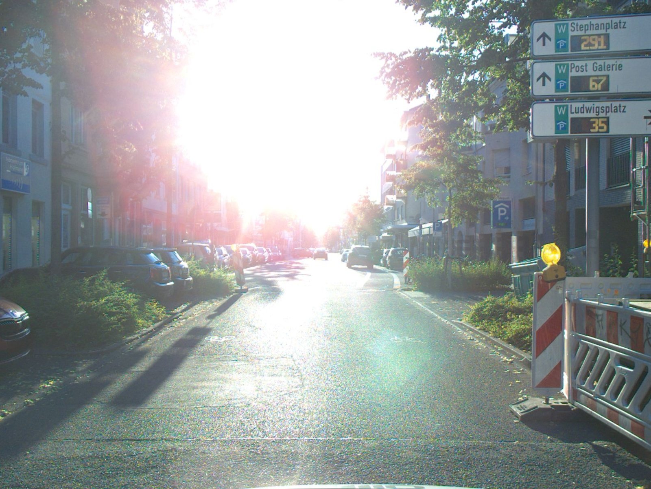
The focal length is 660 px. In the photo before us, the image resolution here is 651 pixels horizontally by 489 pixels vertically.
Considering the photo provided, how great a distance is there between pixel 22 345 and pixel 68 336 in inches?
74.7

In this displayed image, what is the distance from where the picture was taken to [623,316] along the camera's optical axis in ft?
17.2

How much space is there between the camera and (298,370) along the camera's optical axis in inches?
317

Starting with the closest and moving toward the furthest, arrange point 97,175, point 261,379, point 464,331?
point 261,379 → point 464,331 → point 97,175

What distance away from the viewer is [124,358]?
9326 mm

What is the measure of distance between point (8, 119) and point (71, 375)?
16.9 meters

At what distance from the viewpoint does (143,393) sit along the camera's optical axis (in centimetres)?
701

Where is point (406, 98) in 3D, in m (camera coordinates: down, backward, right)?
(-2.69, -12.71, 1.57)

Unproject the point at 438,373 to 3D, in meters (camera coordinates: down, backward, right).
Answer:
(1.50, -7.96, 1.36)

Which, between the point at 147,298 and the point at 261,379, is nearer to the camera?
the point at 261,379

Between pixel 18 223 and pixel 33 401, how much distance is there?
17.4 meters

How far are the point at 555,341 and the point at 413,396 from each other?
1.61 metres

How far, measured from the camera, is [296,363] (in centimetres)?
868

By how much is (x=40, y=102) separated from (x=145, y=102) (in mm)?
15100

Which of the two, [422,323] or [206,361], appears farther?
[422,323]

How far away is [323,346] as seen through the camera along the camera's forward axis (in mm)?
10008

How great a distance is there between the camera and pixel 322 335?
36.7 feet

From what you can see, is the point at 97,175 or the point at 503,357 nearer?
the point at 503,357

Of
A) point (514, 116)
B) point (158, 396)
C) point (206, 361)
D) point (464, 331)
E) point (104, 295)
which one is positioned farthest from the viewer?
point (514, 116)

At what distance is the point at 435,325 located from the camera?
12874 mm

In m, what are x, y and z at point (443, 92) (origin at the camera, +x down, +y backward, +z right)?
(-2.97, -13.44, 2.43)

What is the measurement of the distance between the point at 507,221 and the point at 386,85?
72.0 feet

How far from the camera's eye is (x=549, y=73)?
9.42m
